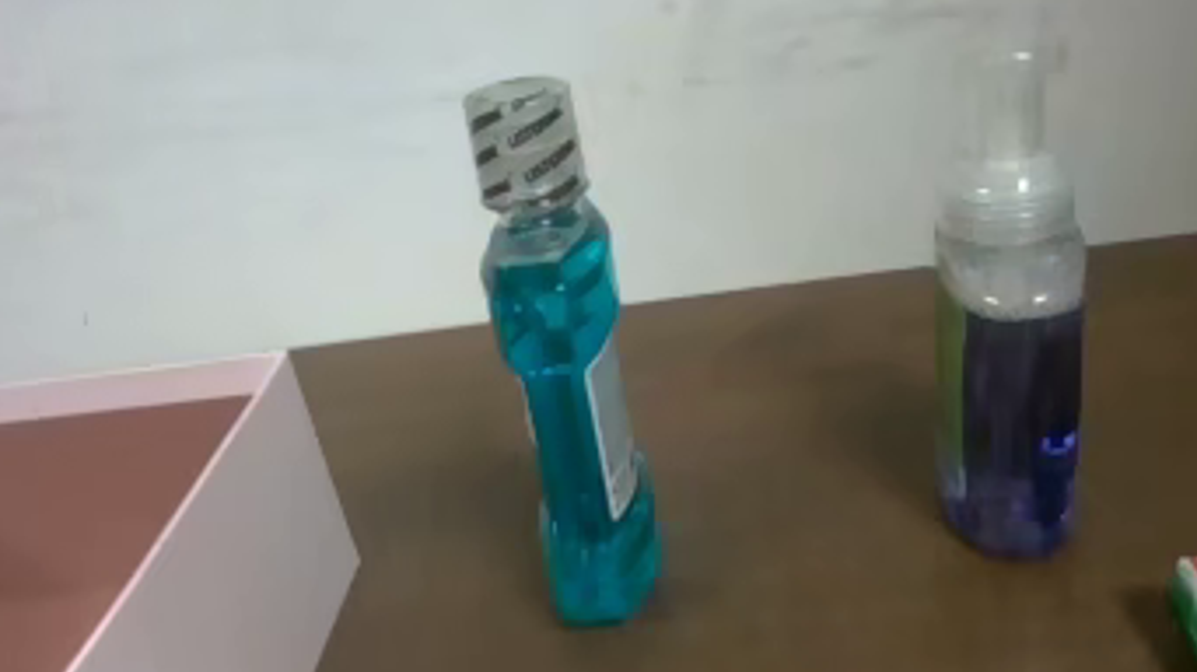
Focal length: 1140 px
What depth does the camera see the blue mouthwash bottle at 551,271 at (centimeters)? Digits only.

32.7

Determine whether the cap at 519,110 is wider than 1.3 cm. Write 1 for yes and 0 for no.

1

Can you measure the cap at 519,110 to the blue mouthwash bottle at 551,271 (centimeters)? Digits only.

4.6

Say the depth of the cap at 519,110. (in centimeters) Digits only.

32.1

